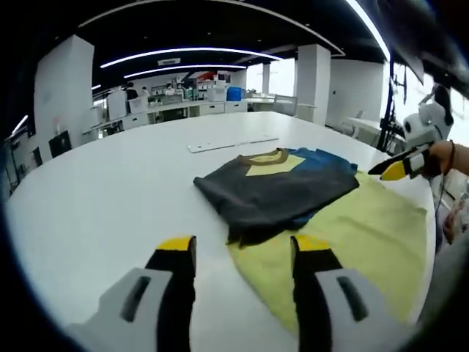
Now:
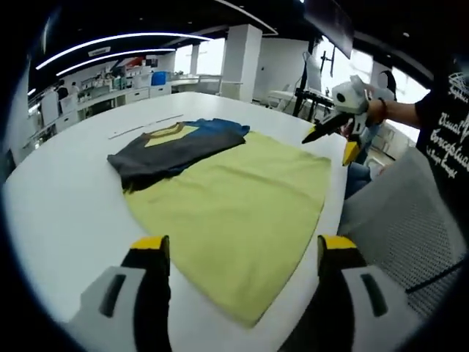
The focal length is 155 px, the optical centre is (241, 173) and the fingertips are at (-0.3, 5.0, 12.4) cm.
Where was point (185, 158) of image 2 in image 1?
[309, 204]
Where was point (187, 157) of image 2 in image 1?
[310, 202]
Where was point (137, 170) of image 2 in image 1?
[252, 217]
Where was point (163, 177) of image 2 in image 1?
[285, 228]
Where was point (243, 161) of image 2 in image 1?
[365, 212]
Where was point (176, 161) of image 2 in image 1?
[298, 207]
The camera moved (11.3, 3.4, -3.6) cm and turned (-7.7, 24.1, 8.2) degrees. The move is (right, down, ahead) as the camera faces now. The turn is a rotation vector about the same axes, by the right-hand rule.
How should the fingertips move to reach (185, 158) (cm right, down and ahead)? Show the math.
Match in image 1: (309, 204)
Lens distortion: too large to triangulate
Depth ≈ 27.8 cm
Right of the camera ≈ -10.5 cm
Down from the camera ≈ -2.7 cm
Offset = (right, down, depth) - fingertips = (-10.5, -2.7, 27.8) - (-0.3, 5.0, 12.4) = (-10.2, -7.7, 15.4) cm
Between the fingers? no
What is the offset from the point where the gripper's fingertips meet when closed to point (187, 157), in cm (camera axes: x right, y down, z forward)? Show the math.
Match in image 1: (310, 202)
Lens distortion: too large to triangulate
Depth ≈ 28.4 cm
Right of the camera ≈ -10.4 cm
Down from the camera ≈ -3.0 cm
Offset = (right, down, depth) - fingertips = (-10.4, -3.0, 28.4) - (-0.3, 5.0, 12.4) = (-10.1, -8.0, 16.0) cm
Between the fingers? no
